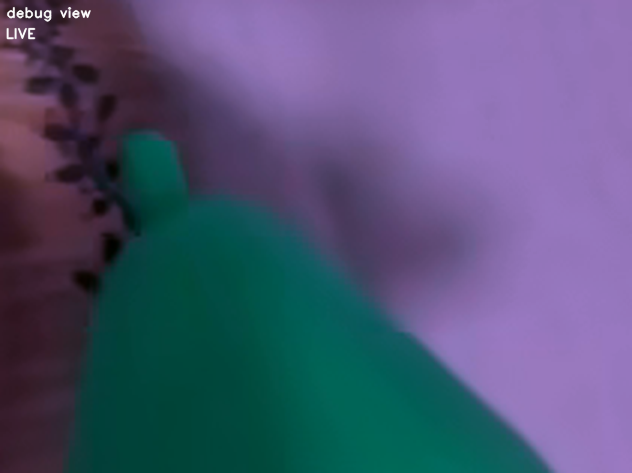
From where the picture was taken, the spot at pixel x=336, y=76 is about 0.315 m away.
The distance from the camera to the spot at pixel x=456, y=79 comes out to 0.324 m.
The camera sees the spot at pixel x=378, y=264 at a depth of 0.320 m.
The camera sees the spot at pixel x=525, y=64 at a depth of 0.329 m.
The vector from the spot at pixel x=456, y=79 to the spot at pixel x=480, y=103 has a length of 0.010 m.
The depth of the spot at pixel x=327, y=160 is 0.315 m.
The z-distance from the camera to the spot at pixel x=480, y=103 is 0.326 m.
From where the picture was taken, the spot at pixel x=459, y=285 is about 0.326 m away.
